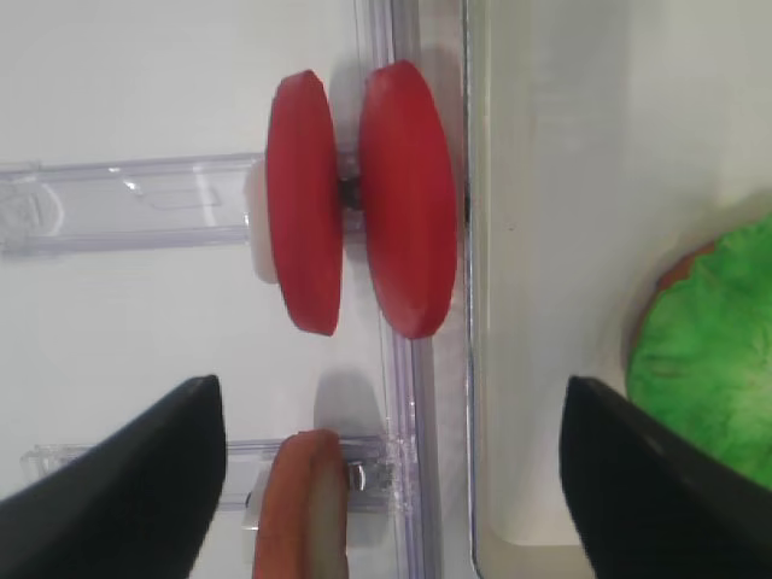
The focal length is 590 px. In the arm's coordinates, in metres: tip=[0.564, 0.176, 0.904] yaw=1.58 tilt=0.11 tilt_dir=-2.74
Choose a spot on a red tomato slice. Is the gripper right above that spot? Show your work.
Red tomato slice: at (302, 157)
Going straight down, the gripper lands at: (397, 307)
Gap right in the image: about -0.025 m
Gap up in the image: about 0.044 m
Image right, in the arm's axes = (cos(yaw), sin(yaw)) = (cos(1.58), sin(1.58)) = (-0.009, 1.000)
Image up, in the arm's axes = (-sin(yaw), cos(yaw)) = (-1.000, -0.009)
Move = gap right * image right + gap up * image up = -0.025 * (-0.009, 1.000) + 0.044 * (-1.000, -0.009) = (-0.044, -0.025) m
New position = tip + move = (0.564, 0.176) + (-0.044, -0.025) = (0.520, 0.151) m
Length of the move = sqrt((-0.044)^2 + (-0.025)^2) = 0.051 m
Lined up (within 0.02 m)? 0.051 >= 0.02, so no
